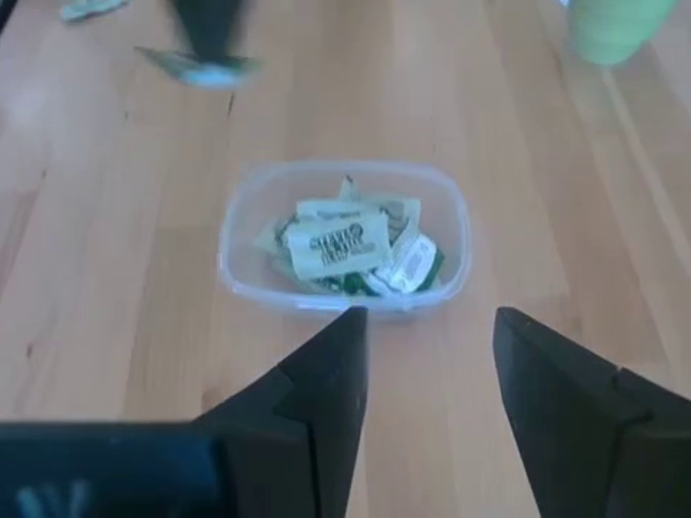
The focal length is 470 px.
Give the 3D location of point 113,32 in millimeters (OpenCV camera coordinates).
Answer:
(-220, -216, 461)

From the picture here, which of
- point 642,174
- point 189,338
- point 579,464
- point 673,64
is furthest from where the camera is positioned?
point 673,64

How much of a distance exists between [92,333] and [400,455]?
20.5 centimetres

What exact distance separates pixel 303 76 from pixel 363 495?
0.333 metres

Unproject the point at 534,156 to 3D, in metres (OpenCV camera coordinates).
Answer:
(0.147, -0.080, 0.351)

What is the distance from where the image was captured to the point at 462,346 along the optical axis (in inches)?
11.11

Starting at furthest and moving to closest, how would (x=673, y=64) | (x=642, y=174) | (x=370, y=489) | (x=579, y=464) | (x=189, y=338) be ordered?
(x=673, y=64)
(x=642, y=174)
(x=189, y=338)
(x=370, y=489)
(x=579, y=464)

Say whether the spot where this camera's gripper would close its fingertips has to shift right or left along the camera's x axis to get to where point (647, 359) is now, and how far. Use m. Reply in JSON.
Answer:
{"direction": "right", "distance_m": 0.164}

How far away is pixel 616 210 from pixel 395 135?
0.576 ft

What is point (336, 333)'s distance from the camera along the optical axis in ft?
0.295

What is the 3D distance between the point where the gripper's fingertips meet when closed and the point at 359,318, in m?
0.020

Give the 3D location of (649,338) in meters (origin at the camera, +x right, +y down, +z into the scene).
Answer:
(0.189, 0.050, 0.274)

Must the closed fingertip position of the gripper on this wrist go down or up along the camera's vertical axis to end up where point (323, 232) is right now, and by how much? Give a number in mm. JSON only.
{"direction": "up", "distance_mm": 34}

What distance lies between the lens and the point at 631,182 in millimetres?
333

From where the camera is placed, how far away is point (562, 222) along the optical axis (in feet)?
1.049

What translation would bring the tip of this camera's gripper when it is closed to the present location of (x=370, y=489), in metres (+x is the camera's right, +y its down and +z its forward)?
(-0.006, 0.104, 0.140)

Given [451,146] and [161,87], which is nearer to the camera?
[451,146]

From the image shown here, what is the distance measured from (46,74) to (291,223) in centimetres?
30.3

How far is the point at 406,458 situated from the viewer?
0.253 meters

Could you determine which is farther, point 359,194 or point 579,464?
point 359,194

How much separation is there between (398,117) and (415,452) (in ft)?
0.841

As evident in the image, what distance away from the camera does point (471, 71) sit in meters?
0.402

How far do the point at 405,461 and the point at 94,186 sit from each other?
0.980 feet

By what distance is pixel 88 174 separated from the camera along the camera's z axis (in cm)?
37.3

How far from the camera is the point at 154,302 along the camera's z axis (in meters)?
0.314

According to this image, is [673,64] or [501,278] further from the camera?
[673,64]

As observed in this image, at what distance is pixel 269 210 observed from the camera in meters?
0.319
